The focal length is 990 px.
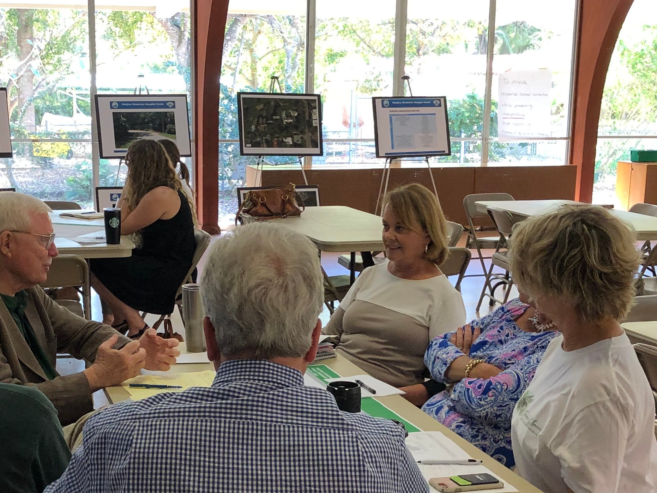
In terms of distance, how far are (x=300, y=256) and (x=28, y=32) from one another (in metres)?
9.90

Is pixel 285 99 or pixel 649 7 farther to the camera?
pixel 649 7

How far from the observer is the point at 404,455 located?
56.9 inches

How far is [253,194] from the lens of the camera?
709 centimetres

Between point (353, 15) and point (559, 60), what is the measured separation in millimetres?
2689

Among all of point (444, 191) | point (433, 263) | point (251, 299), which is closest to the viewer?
point (251, 299)

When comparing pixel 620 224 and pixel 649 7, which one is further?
pixel 649 7

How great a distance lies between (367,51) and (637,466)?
1023cm

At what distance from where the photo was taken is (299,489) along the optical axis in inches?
51.2

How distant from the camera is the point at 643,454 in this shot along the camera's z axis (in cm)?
210

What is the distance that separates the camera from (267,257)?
1.54 m

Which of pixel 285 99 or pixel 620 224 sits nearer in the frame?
pixel 620 224

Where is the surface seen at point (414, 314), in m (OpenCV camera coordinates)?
(0.29, 0.23, 3.34)

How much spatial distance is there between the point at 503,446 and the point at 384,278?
1.06 m

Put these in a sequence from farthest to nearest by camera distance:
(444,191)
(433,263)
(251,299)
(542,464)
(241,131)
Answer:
(444,191)
(241,131)
(433,263)
(542,464)
(251,299)

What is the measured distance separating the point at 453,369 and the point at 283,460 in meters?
1.52

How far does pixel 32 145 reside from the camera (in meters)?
11.0

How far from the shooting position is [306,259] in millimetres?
1586

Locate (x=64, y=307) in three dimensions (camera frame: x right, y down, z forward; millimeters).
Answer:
(-898, 207, 3300)

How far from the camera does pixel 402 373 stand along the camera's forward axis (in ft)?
11.0

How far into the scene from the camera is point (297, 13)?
11.6 metres

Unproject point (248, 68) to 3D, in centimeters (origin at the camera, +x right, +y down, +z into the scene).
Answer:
(-93, -203, 1159)

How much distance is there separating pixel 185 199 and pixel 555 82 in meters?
8.21
